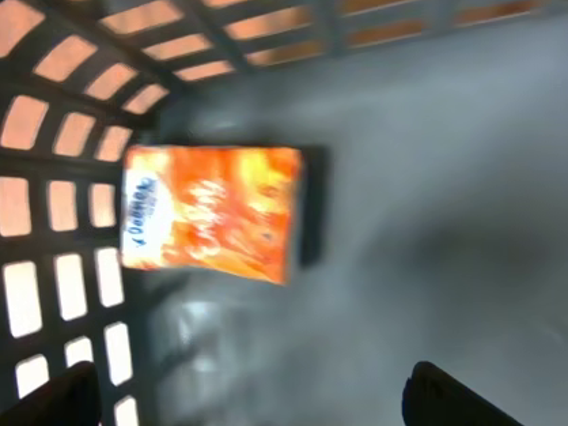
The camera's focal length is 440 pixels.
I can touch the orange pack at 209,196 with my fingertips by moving 1.5 centimeters left, 0.7 centimeters up and 9.3 centimeters forward.
